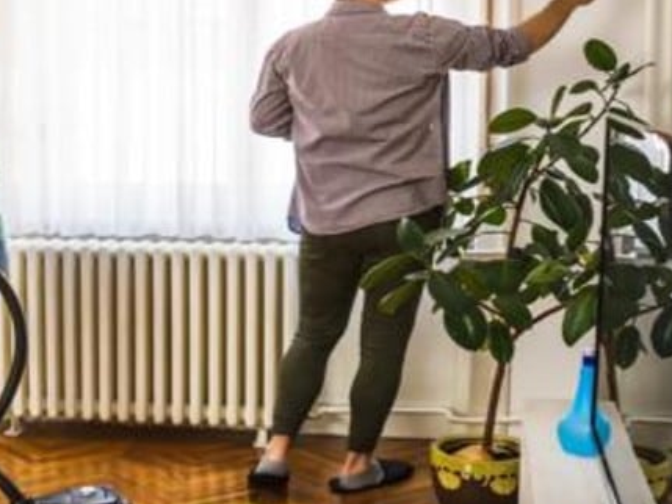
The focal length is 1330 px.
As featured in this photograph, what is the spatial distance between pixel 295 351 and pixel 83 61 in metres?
1.13

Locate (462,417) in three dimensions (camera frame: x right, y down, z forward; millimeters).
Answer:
(378, 499, 4105)

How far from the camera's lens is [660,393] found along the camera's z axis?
1.79 m

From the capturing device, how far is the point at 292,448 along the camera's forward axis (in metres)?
4.04

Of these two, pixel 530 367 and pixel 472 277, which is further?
pixel 530 367

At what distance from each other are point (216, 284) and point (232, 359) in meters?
0.24

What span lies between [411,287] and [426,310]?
0.92m

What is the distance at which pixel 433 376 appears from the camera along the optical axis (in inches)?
163

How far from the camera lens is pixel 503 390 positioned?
4093mm

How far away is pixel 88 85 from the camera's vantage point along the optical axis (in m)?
4.01

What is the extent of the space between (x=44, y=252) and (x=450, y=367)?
1296mm

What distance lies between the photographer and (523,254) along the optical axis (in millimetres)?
3179

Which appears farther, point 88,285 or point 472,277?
point 88,285

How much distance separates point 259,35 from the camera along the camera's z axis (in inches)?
154

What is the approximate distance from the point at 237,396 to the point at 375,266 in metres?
0.95

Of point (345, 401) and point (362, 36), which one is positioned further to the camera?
point (345, 401)

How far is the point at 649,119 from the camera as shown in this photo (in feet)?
12.6

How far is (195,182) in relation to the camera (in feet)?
13.2

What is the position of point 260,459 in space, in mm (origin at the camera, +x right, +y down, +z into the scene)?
(-219, 604, 3877)

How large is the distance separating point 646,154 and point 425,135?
56.7 inches

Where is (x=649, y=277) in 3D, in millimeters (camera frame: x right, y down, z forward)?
(416, 35, 1859)
